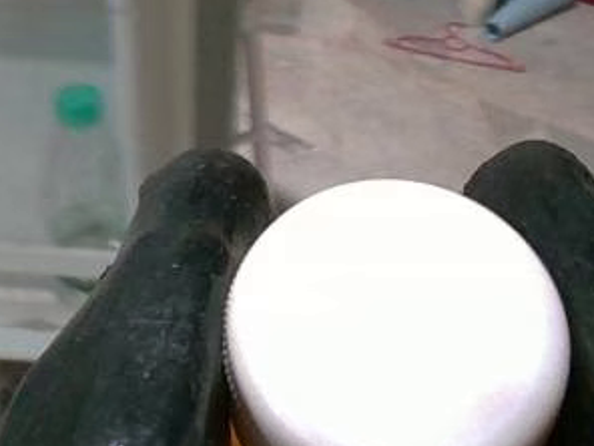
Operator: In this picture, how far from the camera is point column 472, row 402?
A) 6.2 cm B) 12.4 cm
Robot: A
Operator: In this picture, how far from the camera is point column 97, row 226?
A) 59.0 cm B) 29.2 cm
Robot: A
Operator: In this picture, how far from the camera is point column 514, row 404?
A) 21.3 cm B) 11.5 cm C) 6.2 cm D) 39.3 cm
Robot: C
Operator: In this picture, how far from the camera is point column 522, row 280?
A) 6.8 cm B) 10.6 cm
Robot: A
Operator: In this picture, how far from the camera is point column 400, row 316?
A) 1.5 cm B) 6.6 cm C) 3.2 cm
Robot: B
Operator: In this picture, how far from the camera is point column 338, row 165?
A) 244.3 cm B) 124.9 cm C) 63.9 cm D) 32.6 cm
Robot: B
